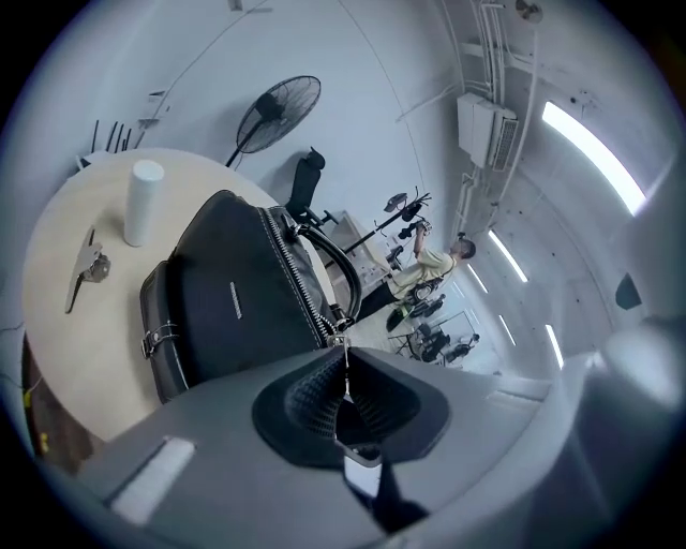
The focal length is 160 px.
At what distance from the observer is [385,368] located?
0.072 metres

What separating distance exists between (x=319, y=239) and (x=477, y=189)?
12.032 feet

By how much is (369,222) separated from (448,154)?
72.00 inches

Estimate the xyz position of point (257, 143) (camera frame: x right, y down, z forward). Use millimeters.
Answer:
(-712, -1033, 1022)

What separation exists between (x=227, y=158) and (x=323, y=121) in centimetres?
100.0

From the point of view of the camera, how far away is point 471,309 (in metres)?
4.090

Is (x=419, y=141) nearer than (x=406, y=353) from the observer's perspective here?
Yes

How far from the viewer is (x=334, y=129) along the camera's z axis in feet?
4.497

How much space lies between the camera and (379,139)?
162.6 cm

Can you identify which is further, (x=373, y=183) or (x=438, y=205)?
(x=438, y=205)

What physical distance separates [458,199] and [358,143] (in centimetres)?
304.6

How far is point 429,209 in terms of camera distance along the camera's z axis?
127.07 inches

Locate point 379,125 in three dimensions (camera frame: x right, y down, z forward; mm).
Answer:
(395, -1646, 1467)

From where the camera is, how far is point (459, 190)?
2.933 metres

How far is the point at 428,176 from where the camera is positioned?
237.5cm

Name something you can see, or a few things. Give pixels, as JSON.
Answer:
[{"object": "fan", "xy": [281, 108]}, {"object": "person", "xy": [434, 269]}]

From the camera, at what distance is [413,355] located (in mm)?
3253

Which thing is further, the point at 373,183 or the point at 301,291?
the point at 373,183
